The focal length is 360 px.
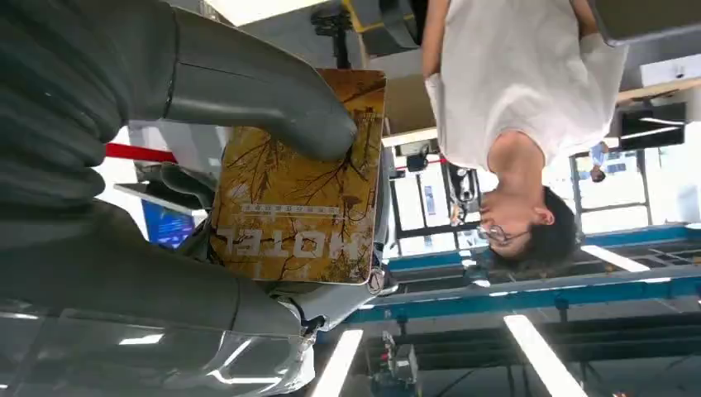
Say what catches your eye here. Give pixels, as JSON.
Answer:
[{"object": "card", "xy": [298, 190]}]

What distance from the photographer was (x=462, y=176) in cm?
415.5

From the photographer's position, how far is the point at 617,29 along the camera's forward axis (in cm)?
21.5
